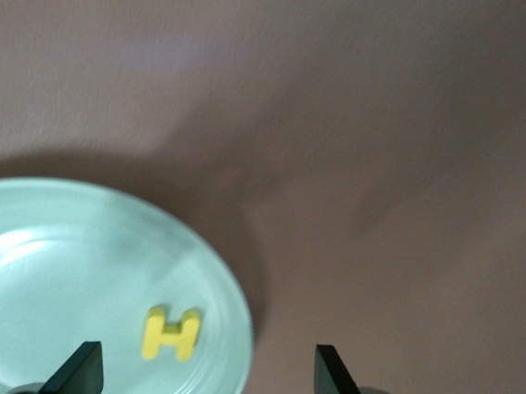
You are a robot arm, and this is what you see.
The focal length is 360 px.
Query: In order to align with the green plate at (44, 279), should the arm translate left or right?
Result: Left
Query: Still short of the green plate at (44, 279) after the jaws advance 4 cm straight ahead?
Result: Nope
